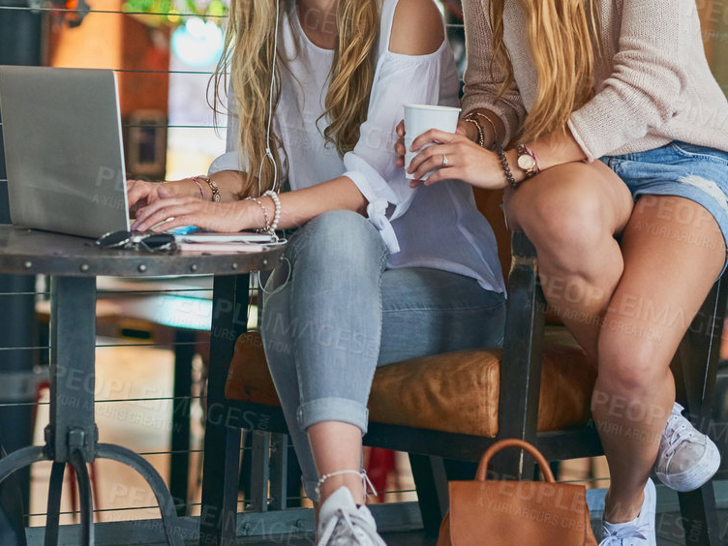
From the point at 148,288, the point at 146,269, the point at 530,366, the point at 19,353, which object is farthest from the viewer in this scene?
the point at 148,288

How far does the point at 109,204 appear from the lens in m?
2.26

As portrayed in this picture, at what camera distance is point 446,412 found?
2.54 metres

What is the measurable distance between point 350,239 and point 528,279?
282 millimetres

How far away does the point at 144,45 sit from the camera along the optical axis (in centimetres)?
1571

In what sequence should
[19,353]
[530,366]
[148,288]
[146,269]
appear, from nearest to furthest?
[146,269]
[530,366]
[19,353]
[148,288]

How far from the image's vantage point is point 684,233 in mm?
2598

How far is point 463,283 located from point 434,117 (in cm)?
36

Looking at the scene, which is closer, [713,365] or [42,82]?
[42,82]

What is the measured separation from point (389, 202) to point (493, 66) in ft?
1.17

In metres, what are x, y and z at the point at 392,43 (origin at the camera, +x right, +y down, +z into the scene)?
(0.05, -0.38, 2.68)

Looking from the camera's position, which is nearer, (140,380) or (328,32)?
(328,32)

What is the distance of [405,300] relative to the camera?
8.68 ft

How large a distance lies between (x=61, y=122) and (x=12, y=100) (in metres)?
0.15

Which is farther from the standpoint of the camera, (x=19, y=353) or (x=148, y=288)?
(x=148, y=288)

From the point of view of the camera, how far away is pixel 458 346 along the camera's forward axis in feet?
8.81

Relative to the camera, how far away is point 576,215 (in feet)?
8.15

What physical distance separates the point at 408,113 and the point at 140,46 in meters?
13.6

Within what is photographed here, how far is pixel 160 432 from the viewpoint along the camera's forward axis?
801 cm

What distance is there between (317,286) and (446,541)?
0.43 metres

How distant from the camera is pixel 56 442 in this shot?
92.1 inches

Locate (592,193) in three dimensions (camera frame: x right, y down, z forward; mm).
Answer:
(347, -122, 2511)

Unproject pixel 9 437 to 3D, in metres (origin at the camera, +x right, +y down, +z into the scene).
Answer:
(-1.12, 0.52, 5.06)
